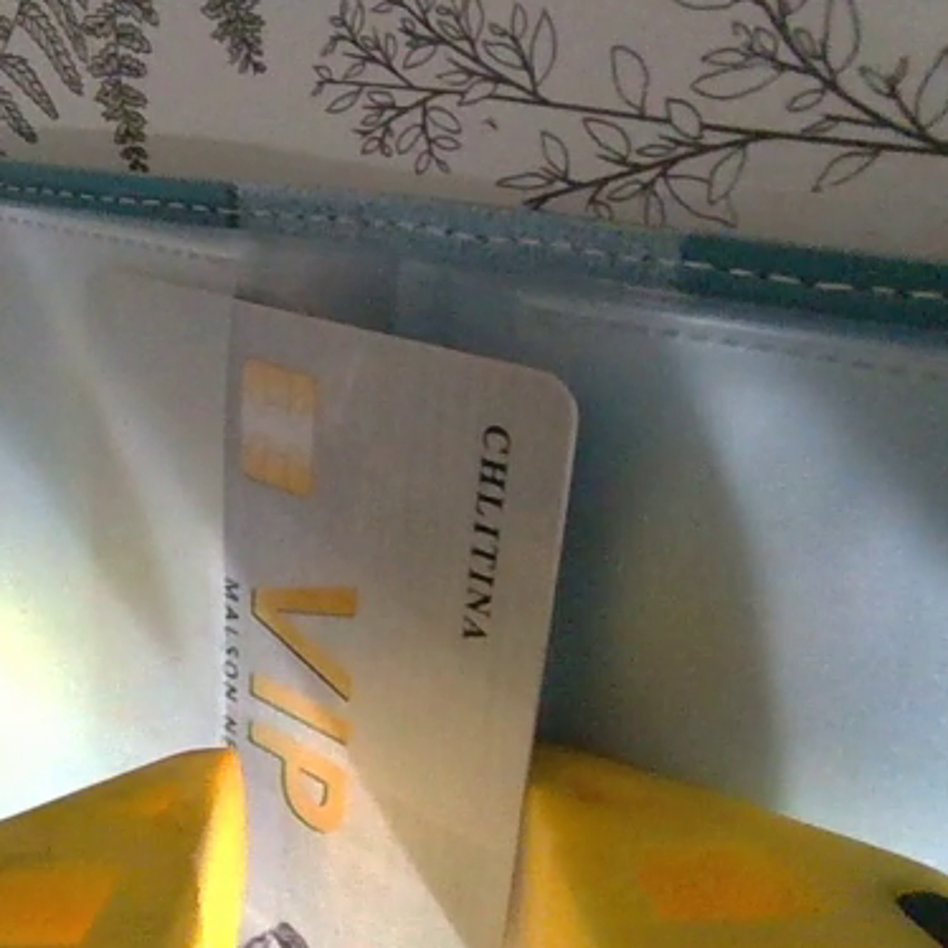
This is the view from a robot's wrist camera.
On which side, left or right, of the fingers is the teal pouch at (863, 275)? right
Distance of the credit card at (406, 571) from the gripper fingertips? around 1.0 in
